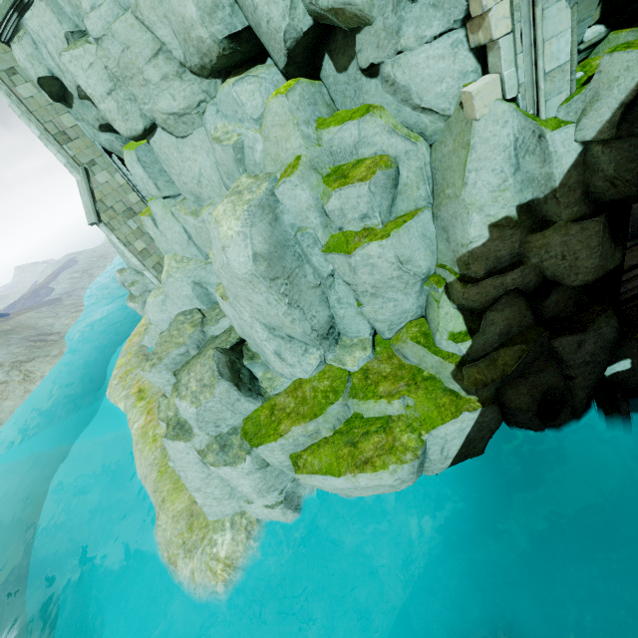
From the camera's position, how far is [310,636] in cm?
830

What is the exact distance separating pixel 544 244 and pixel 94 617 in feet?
63.0

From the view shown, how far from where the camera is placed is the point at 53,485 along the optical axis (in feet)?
62.4

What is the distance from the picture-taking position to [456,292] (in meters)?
7.15

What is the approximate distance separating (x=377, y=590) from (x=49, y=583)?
18.7 m

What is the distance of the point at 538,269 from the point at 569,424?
488cm

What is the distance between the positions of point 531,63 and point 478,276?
11.6 ft

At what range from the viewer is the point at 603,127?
15.9 feet

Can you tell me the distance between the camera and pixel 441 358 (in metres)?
7.77

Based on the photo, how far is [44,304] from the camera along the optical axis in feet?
150

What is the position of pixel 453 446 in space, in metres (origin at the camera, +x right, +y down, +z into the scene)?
(3.42, 3.24, 8.14)

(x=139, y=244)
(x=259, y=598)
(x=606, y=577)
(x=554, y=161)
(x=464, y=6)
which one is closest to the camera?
(x=464, y=6)

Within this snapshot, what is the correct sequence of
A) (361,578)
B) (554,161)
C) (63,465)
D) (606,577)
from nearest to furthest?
(554,161) → (606,577) → (361,578) → (63,465)

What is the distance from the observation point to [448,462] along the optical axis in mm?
8609

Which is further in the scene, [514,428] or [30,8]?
[30,8]

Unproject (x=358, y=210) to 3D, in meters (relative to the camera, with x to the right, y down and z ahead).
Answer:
(0.90, -2.48, 7.30)

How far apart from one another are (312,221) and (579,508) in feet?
31.4

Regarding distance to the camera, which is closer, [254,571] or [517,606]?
[517,606]

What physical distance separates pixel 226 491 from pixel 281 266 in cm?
752

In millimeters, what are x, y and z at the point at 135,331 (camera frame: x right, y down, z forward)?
(-15639, 1060, 27125)

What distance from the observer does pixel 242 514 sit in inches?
416

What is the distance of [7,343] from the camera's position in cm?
3384

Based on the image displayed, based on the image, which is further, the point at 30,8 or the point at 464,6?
the point at 30,8
